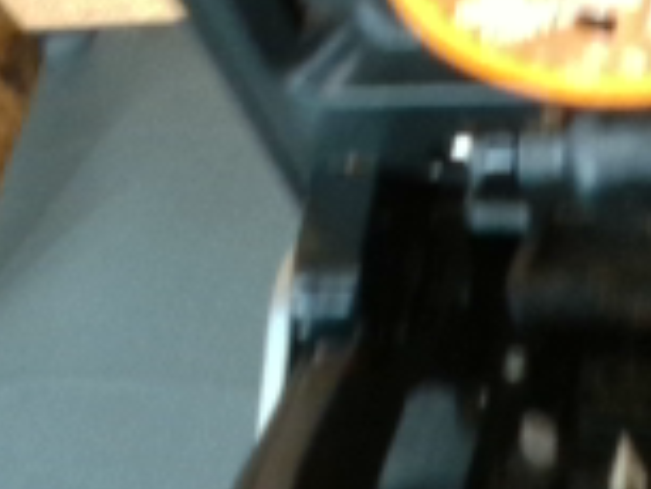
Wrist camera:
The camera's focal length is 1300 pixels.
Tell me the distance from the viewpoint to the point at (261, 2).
Looks like 17.6 centimeters.
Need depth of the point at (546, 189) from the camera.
That's 18.9 centimeters.
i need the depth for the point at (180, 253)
I'd estimate 56.4 centimeters.
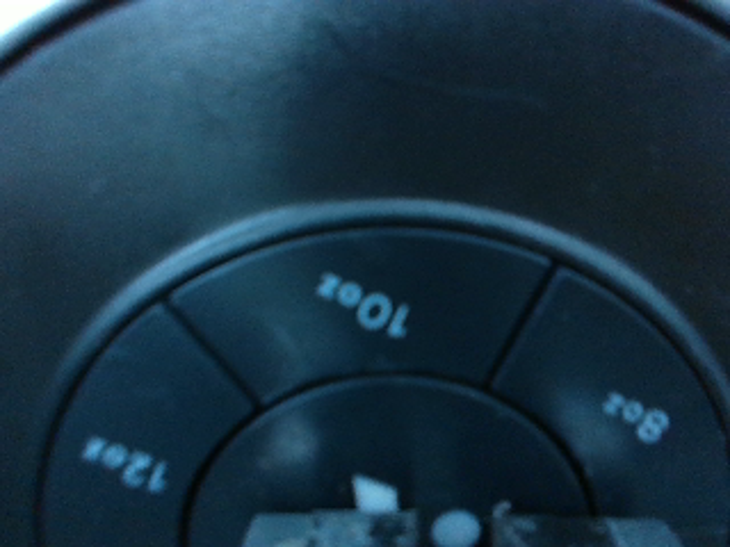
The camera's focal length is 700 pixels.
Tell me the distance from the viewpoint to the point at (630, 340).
Looks like 6.0 centimeters.
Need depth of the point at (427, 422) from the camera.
That's 6.3 centimeters.
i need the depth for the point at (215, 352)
I'd estimate 6.0 centimeters.
